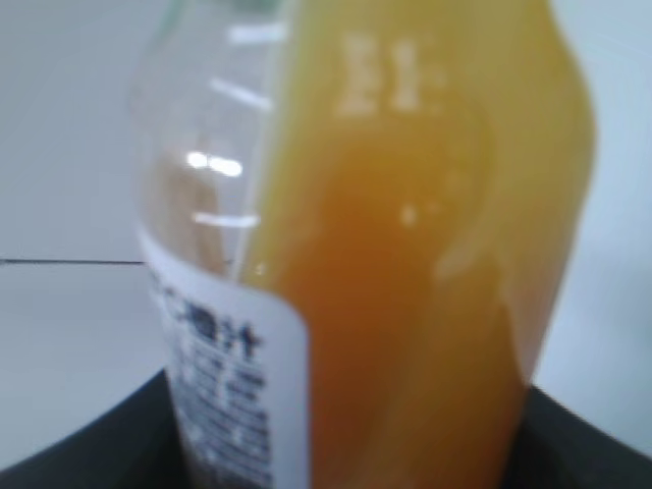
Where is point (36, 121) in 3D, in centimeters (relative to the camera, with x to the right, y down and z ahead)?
(-17.7, -6.6, 30.5)

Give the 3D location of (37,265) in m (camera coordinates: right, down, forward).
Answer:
(-0.190, 0.023, 0.328)

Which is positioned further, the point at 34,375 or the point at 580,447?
the point at 34,375

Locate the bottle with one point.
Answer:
(387, 266)

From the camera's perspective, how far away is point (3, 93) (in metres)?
0.294

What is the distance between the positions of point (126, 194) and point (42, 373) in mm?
129

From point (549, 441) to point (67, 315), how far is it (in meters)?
0.339

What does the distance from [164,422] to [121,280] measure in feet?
0.981

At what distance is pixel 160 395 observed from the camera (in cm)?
8.5

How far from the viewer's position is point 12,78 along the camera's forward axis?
0.294 metres

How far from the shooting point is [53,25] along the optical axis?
0.295m

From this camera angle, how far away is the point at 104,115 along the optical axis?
1.050 ft

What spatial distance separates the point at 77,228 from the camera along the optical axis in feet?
1.091

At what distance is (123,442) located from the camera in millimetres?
71

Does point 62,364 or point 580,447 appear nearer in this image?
point 580,447

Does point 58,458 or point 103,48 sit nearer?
point 58,458

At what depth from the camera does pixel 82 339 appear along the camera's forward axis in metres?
0.343
